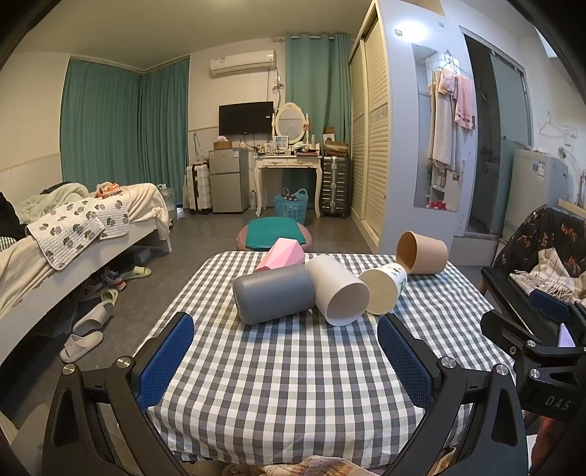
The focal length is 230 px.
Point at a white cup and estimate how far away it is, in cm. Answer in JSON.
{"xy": [339, 295], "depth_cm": 27.5}
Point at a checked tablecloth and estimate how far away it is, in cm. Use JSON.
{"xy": [286, 374], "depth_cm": 22.6}
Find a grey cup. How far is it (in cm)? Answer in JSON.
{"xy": [273, 298], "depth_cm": 28.7}
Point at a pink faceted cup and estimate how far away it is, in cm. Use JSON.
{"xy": [280, 255], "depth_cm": 39.0}
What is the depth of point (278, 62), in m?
2.194
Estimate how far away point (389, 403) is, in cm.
17.5
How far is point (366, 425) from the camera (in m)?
0.155
